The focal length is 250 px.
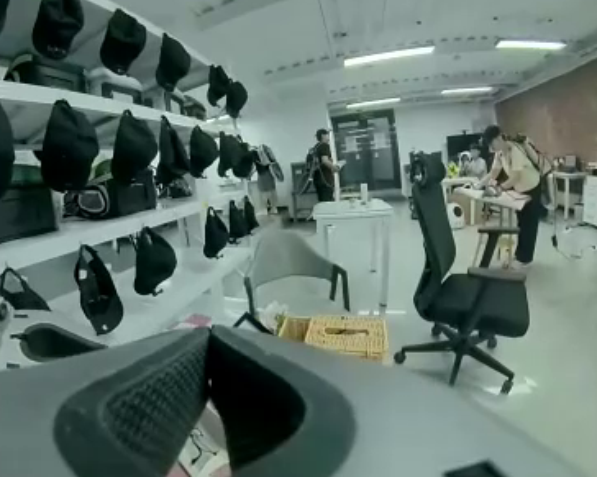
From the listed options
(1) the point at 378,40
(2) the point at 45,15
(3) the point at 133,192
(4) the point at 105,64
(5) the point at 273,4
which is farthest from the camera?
(1) the point at 378,40

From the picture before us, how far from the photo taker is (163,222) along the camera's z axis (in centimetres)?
84.2

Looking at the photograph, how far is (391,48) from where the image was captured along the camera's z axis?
3.306 m

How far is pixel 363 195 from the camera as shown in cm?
241.2

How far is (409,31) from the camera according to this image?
281.8 centimetres

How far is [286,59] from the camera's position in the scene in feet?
10.783

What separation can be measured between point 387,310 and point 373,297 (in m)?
0.230

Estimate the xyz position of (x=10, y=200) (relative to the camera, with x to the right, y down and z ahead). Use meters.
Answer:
(-0.795, -0.086, 0.383)

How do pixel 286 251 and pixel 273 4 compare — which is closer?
pixel 286 251

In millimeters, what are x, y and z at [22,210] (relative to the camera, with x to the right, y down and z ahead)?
(-790, -60, 424)

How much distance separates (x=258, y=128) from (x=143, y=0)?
3370 mm

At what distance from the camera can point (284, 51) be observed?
2999 millimetres

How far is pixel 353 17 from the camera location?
7.767 ft

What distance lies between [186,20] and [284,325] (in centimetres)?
274.5

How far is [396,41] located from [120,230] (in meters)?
4.268

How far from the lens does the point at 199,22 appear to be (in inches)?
70.97

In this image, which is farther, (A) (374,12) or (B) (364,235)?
(B) (364,235)

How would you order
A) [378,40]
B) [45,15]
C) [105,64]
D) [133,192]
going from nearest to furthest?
[45,15], [105,64], [133,192], [378,40]

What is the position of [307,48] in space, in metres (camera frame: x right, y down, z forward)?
(0.304, -2.647, 3.028)

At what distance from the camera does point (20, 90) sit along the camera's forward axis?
269 mm

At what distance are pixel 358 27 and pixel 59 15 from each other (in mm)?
3417

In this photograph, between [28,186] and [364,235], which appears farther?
[364,235]

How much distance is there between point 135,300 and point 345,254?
2.744 meters
